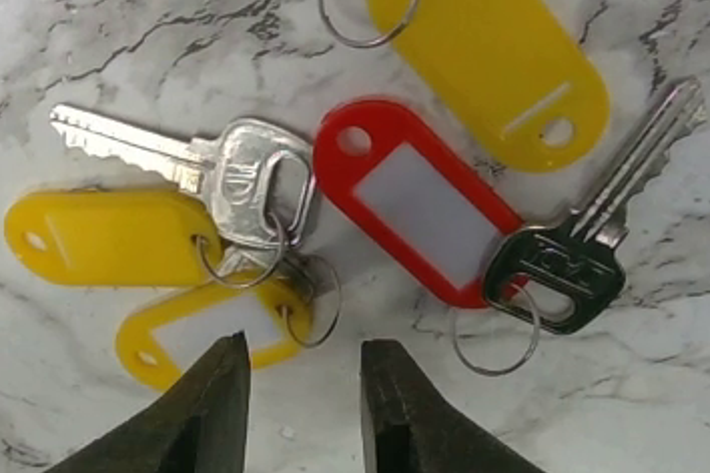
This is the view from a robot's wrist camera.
1. Which side of centre would the yellow tag near (129,237) appear on in a copy of this photo wrongly mirrored left-to-right twice, right or left?
Left
2. If the yellow tag near (129,237) and the red-tagged key near (384,167) are sorted by x with reverse=True, which ends up last, the yellow tag near (129,237) or the red-tagged key near (384,167)?
The yellow tag
3. Which side should I shove the yellow-tagged key near (482,41) from, left or right, so it slides out of the frame across the closer side edge?
Left
